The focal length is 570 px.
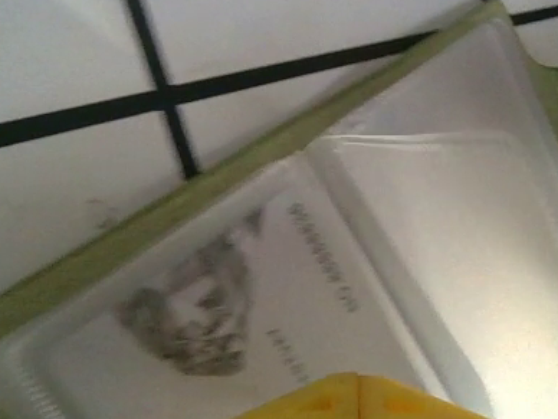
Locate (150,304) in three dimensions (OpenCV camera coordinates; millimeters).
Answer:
(-22, 17, 103)

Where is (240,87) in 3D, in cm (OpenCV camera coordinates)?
(-0.8, -2.5, 11.9)

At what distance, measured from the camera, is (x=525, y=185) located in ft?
0.513

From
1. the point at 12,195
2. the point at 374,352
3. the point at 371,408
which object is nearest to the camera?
the point at 371,408

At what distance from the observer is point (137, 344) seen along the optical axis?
0.103m

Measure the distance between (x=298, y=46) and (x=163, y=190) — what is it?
0.146 feet

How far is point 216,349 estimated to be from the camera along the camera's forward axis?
0.346 feet

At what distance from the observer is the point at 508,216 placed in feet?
0.499

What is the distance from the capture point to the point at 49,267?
10.0 cm

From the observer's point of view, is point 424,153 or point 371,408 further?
point 424,153

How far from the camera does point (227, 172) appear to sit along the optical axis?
4.42 inches

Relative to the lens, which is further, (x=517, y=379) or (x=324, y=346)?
(x=517, y=379)

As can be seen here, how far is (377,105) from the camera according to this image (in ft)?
0.432

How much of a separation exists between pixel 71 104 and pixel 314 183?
4.7cm

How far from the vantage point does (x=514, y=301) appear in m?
0.150

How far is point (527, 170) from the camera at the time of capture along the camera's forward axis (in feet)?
0.514

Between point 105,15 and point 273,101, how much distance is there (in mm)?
36

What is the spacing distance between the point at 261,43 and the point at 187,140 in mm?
27

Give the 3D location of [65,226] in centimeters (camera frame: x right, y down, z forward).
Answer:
(-3.6, 0.3, 10.2)

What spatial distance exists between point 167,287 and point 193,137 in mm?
29

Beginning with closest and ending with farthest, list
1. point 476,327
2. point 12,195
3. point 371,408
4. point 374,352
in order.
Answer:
point 371,408 → point 12,195 → point 374,352 → point 476,327

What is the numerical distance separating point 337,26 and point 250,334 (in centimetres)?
7.2
